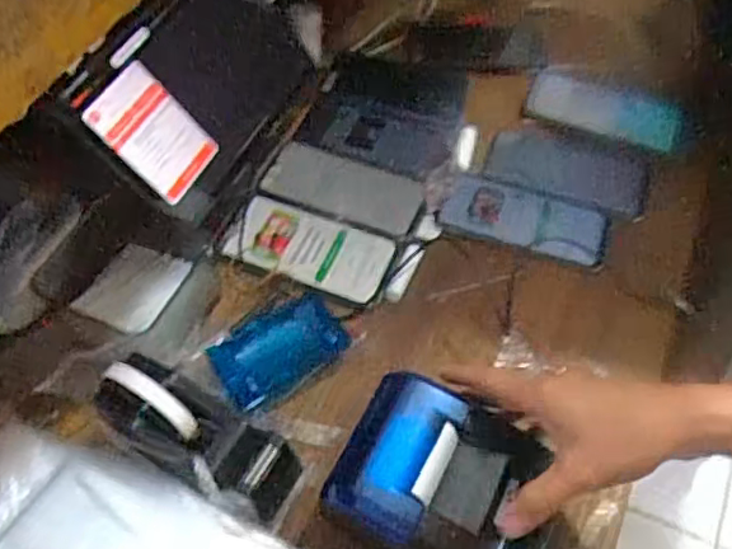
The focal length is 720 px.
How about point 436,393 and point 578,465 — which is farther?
point 436,393

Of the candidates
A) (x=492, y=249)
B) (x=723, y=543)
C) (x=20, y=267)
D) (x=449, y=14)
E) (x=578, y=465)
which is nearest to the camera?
(x=578, y=465)

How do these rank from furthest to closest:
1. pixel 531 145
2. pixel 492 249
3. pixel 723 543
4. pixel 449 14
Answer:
pixel 723 543
pixel 449 14
pixel 531 145
pixel 492 249

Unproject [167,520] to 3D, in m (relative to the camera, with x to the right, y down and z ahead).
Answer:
(-0.144, 0.178, 0.517)

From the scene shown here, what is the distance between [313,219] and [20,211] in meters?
0.256

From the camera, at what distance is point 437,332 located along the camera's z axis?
0.640 metres

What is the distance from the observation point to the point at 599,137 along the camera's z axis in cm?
76.4

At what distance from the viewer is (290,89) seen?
782 mm

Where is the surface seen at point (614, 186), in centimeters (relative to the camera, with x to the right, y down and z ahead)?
(25.5, -9.1, 73.4)

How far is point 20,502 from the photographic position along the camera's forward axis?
0.528 metres

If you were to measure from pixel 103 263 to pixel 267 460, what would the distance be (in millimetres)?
251

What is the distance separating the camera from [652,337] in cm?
65.1

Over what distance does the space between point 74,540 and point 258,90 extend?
0.500m

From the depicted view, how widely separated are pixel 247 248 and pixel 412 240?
0.158 meters

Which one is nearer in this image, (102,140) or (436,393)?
(436,393)

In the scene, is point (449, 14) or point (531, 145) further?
point (449, 14)

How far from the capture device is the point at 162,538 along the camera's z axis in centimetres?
50.8

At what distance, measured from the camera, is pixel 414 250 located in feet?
2.191

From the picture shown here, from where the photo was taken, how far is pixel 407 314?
649 mm

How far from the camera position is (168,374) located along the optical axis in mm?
543

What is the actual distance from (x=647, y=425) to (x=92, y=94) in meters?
0.479

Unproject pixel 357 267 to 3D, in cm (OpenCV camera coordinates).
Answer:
(-0.8, -0.7, 67.0)

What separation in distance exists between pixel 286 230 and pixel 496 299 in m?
0.211
